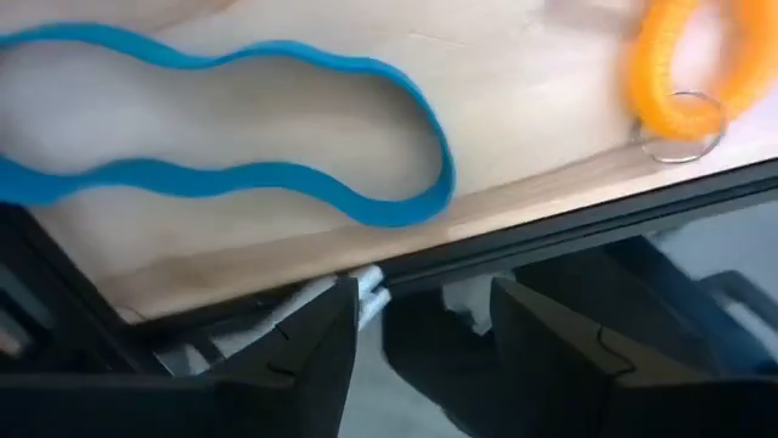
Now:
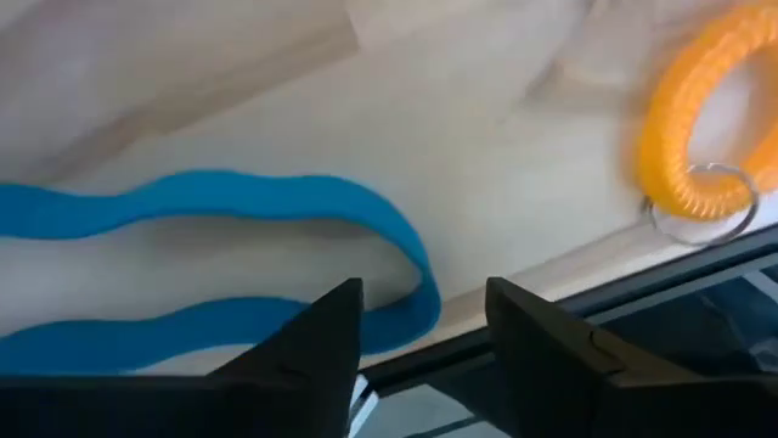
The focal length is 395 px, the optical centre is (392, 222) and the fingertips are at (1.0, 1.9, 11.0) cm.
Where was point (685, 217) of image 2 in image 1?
[667, 136]
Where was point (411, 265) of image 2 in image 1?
[435, 155]
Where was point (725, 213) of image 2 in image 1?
[700, 136]
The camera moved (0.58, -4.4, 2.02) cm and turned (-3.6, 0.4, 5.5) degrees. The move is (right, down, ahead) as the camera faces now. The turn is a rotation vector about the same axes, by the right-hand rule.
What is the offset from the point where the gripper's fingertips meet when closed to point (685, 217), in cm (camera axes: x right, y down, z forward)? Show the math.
In image 1: (667, 136)
Lens distortion: small
With the camera's turn undone = (667, 136) rotated by (3.6, -0.4, -5.5) degrees = (657, 84)
Shift in y = 84 - 217 = -133 px
Pixels from centre = 84 - 222 = -138 px
Depth = (focal length * move down - pixels from centre * move ahead) / shift = (395 * (-4.4) - (-138) * 2.02) / (-133) = (-1738 - (-278.76)) / (-133) = -1459.24 / (-133) = 11.0 cm
Right of the camera ~ 8.3 cm
Down from the camera ~ -0.2 cm
From the fingertips = (right, down, depth) - fingertips = (8.3, -0.2, 11.0) - (1.0, 1.9, 11.0) = (7.3, -2.1, 0.0) cm
Between the fingers? no
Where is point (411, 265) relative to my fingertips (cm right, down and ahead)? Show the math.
In image 1: (435, 155)
Lens distortion: small
With the camera's turn undone = (435, 155) rotated by (3.6, -0.4, -5.5) degrees = (425, 125)
Shift in y = 125 - 265 = -140 px
Pixels from centre = 125 - 222 = -97 px
Depth = (focal length * move down - pixels from centre * move ahead) / shift = (395 * (-4.4) - (-97) * 2.02) / (-140) = (-1738 - (-195.94)) / (-140) = -1542.06 / (-140) = 11.0 cm
Right of the camera = (x - centre x) * depth / focal length = (411 - 392) * 11.0 / 395 = 0.5 cm
Down from the camera = (y - centre y) * depth / focal length = (265 - 222) * 11.0 / 395 = 1.2 cm
From the fingertips = (right, down, depth) - fingertips = (0.5, 1.2, 11.0) - (1.0, 1.9, 11.0) = (-0.5, -0.7, 0.0) cm
Between the fingers? yes
